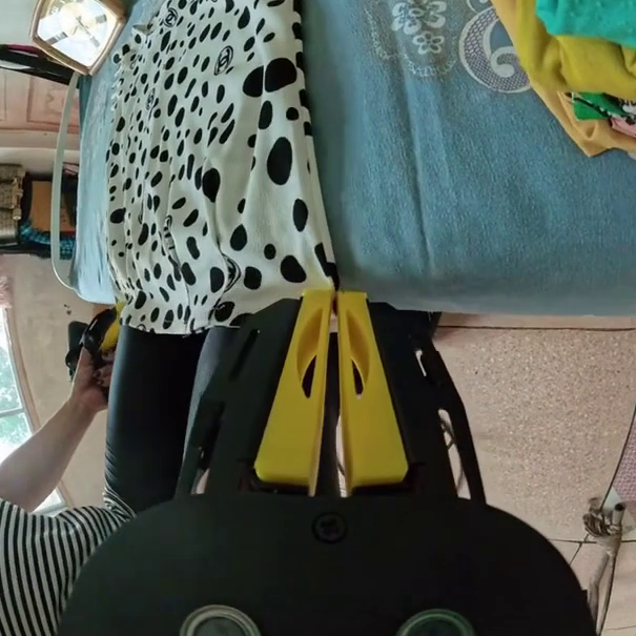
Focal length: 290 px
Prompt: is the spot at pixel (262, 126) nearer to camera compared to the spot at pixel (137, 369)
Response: Yes

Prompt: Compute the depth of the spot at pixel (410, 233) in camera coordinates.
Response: 17.0cm

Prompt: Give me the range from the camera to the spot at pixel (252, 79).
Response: 22.3cm

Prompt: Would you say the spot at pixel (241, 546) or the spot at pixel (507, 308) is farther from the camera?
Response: The spot at pixel (507, 308)

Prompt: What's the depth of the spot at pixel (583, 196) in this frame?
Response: 10.3cm

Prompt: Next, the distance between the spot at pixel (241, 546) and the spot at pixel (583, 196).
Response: 19.2cm

